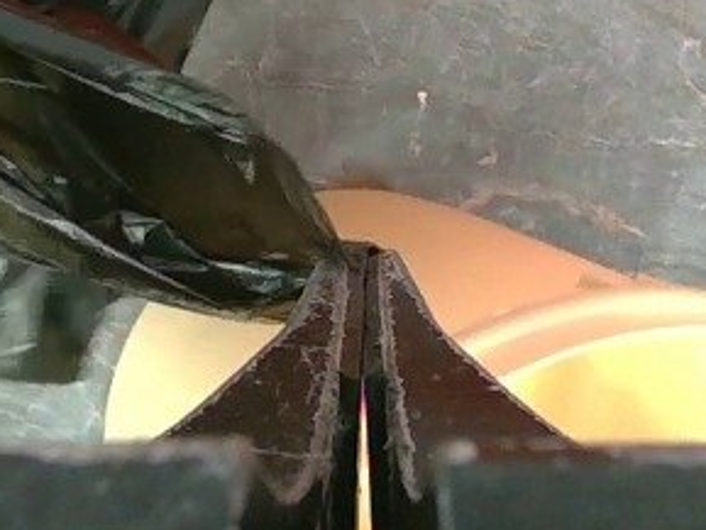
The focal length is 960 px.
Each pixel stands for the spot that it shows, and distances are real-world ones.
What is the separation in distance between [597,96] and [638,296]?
10.83 inches

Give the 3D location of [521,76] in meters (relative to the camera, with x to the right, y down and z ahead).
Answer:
(0.082, -0.092, 0.459)

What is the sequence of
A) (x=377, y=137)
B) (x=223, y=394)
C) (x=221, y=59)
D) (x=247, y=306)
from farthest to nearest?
(x=377, y=137) → (x=221, y=59) → (x=247, y=306) → (x=223, y=394)

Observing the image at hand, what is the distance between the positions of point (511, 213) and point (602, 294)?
0.26 m

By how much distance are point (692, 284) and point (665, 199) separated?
0.176 feet

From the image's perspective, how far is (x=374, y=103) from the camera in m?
0.44

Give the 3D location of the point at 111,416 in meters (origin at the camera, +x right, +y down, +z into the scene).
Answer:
(-0.104, 0.064, 0.422)

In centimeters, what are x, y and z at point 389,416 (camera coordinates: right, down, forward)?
(0.3, 1.3, 8.6)

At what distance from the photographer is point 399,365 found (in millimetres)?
98

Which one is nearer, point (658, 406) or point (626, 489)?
point (626, 489)

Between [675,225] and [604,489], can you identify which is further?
[675,225]

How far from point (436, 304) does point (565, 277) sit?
0.117 feet

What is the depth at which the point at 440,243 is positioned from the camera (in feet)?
1.00

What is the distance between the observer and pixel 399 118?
44.4 cm

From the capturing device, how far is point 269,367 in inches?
3.86

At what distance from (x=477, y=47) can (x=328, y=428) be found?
1.273 ft

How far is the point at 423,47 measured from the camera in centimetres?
43.9

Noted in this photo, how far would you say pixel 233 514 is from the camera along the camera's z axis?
0.04m

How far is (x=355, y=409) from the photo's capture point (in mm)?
95

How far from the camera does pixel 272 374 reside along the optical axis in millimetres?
97

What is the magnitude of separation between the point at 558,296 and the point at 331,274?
108 millimetres

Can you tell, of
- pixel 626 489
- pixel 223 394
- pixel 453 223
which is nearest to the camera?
pixel 626 489

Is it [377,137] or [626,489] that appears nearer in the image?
[626,489]
